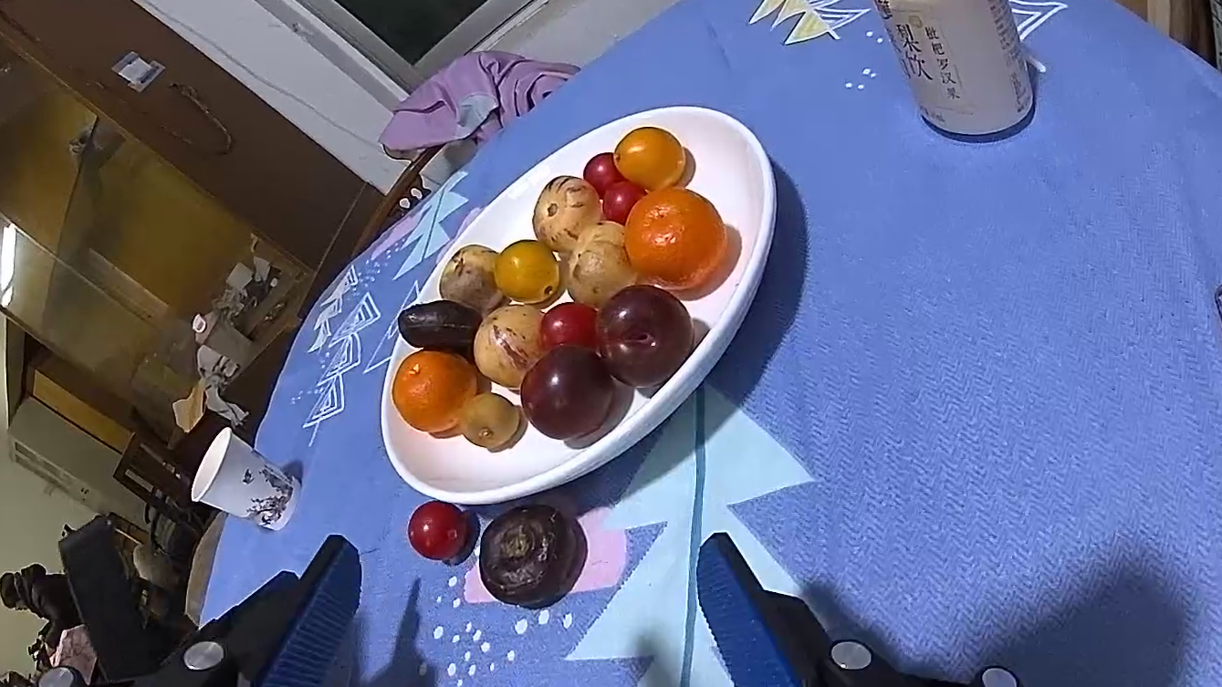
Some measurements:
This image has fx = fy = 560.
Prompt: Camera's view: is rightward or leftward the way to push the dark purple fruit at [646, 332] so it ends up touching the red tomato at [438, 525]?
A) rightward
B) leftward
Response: B

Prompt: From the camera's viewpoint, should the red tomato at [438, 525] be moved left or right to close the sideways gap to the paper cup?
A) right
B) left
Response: B

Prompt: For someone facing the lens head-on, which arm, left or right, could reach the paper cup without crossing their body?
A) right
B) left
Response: A

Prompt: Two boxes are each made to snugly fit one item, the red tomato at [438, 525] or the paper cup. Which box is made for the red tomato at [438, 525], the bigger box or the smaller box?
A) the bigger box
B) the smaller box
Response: B

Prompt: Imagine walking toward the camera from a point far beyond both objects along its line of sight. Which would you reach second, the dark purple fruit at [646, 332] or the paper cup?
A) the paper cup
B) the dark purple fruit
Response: B

